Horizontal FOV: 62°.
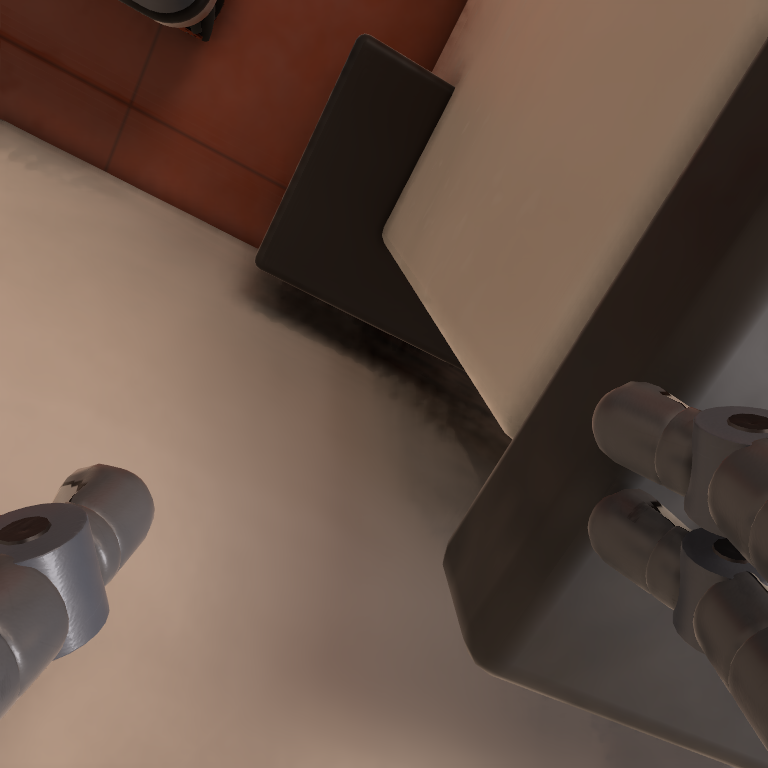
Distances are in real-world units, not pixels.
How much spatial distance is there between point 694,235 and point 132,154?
93.1cm

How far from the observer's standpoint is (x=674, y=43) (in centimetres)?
19.2

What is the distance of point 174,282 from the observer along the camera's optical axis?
0.605 meters

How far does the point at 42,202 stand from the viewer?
625mm

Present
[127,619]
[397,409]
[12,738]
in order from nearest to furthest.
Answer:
[12,738] < [127,619] < [397,409]

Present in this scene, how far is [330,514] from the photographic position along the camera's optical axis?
14.15 inches

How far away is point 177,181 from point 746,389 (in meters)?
0.931

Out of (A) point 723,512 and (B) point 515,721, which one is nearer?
(A) point 723,512

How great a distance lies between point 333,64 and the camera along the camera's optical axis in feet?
2.936

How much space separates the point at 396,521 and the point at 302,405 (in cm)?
13.6

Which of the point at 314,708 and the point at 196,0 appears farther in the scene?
the point at 196,0

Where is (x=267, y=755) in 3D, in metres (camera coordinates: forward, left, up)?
(0.203, 0.037, -0.118)

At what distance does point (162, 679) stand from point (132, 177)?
0.866m

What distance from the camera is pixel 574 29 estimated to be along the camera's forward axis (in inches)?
11.94

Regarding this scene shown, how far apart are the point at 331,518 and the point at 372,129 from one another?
398 millimetres

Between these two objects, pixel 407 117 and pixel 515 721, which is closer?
pixel 515 721

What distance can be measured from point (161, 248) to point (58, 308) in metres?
0.286

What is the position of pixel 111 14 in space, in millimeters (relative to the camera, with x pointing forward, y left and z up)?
(854, 363, 492)

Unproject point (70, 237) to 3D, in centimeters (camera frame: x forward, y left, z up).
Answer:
(57.1, 27.9, 13.1)

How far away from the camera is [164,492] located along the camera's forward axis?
0.985ft

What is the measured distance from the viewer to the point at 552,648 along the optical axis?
0.485 ft

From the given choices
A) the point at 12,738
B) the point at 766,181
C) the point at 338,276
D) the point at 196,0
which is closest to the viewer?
the point at 766,181

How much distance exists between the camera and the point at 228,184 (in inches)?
36.87
